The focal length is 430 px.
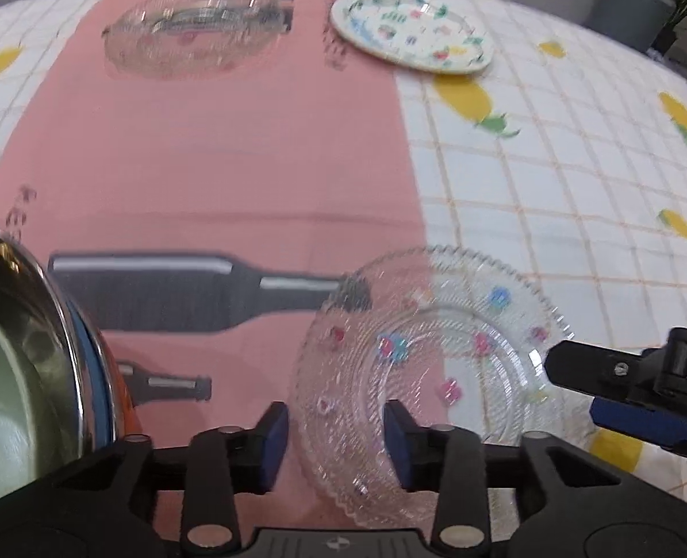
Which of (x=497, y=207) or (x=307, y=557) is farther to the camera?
(x=497, y=207)

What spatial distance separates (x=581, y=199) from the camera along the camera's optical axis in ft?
0.906

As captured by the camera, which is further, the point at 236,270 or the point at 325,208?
the point at 325,208

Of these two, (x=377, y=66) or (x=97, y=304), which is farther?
(x=377, y=66)

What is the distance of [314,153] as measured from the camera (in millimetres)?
254

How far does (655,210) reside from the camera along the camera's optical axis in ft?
0.959

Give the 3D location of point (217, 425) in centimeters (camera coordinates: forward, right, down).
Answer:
(17.6, -5.6, 6.4)

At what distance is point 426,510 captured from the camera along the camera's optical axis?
0.556 ft

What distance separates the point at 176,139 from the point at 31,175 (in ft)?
0.341

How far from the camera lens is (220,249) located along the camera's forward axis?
21.5 cm

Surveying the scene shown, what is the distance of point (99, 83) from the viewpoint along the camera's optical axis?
0.871 feet

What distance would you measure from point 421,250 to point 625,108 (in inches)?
13.26

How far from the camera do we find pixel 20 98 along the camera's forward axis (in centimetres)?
25.4

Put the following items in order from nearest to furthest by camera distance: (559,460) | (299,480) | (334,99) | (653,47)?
(559,460), (299,480), (334,99), (653,47)

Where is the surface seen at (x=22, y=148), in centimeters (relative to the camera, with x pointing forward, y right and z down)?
(23.1, -22.4, -9.7)

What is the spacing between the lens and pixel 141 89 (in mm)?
264

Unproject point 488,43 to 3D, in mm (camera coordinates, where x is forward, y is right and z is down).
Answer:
(337, 133, -218)

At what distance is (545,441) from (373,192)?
0.594 feet

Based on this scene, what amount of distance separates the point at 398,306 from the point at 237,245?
0.289 ft

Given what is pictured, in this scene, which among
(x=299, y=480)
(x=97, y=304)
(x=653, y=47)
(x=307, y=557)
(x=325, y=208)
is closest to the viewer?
(x=307, y=557)

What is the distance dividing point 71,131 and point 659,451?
439 mm

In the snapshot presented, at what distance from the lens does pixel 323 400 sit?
0.618ft

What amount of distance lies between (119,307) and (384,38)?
28.8 centimetres
